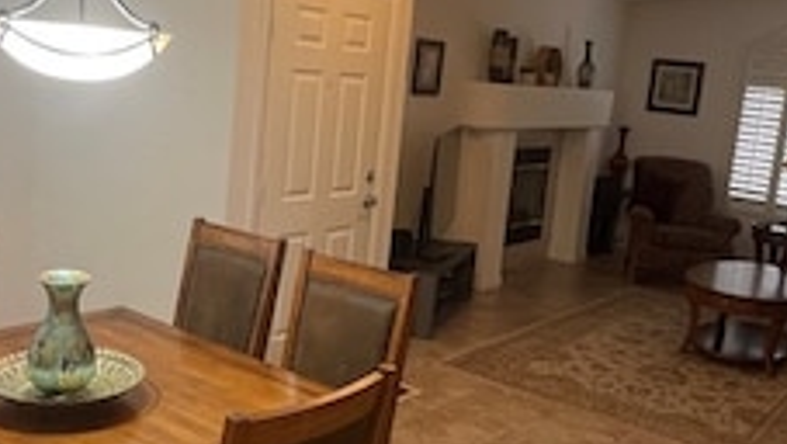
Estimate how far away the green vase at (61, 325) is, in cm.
204.3
